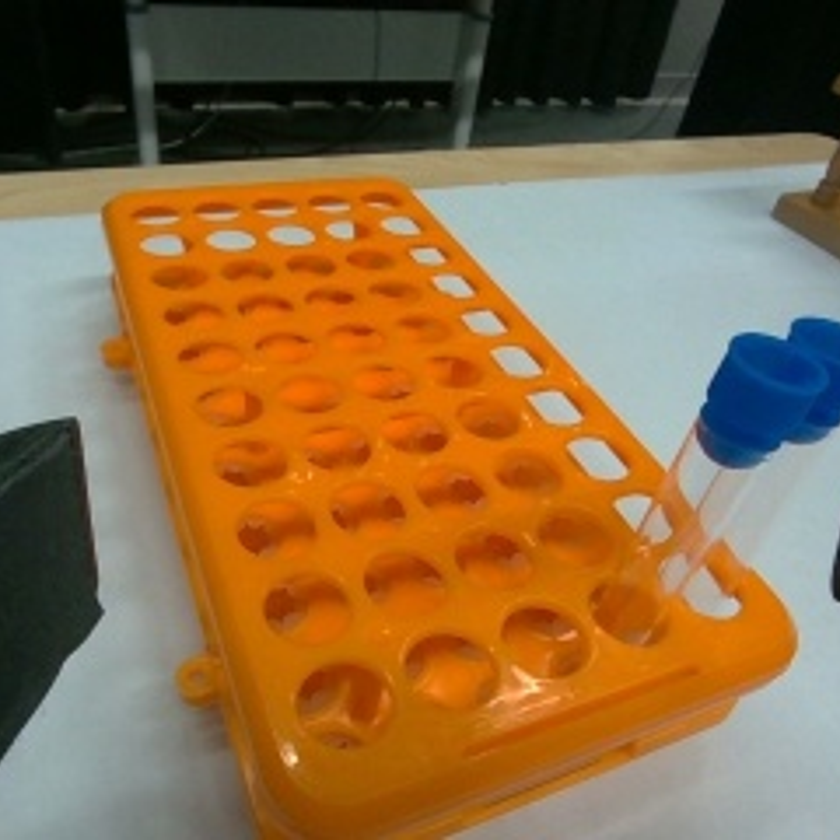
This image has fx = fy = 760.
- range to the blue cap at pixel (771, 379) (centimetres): 11.9
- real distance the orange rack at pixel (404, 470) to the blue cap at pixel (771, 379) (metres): 0.095
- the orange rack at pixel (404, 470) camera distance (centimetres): 19.3
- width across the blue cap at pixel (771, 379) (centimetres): 1.5
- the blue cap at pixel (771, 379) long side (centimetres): 2.2
